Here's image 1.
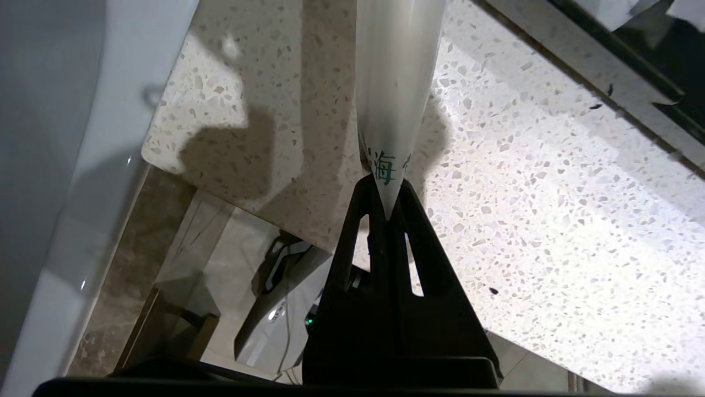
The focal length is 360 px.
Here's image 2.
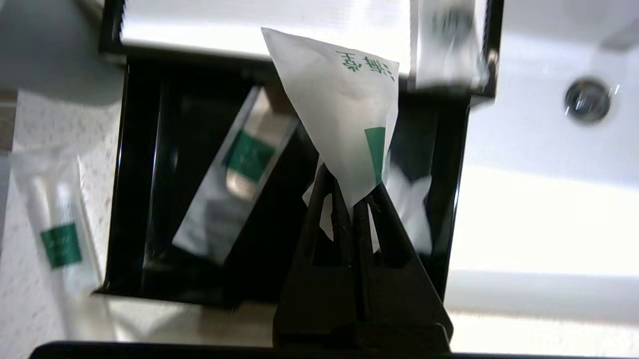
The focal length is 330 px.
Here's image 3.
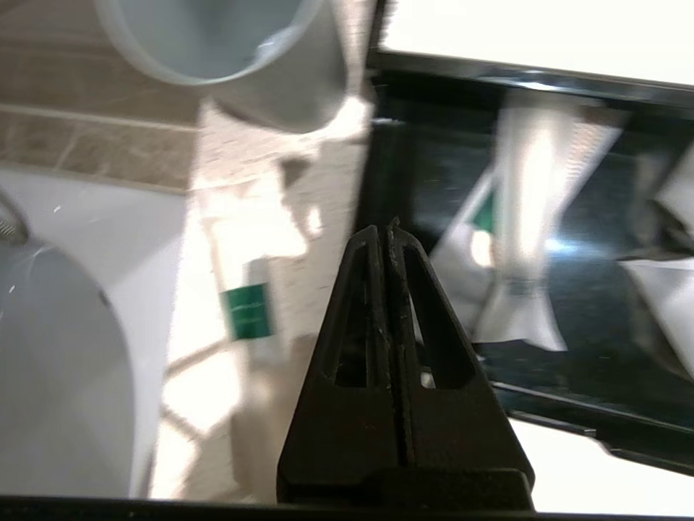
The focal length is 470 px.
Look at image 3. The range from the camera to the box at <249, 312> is 10.1 inches.
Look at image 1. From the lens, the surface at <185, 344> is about 46.8 inches away.
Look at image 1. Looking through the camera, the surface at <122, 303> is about 20.5 inches away.
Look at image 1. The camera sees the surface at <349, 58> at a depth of 6.7 inches.
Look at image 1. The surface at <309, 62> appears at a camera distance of 6.7 inches.
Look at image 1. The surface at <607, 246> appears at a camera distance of 8.2 inches.
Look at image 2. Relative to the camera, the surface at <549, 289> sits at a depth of 14.9 inches.
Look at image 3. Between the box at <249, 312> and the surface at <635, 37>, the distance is 8.4 inches.
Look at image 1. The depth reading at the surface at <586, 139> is 7.3 inches.
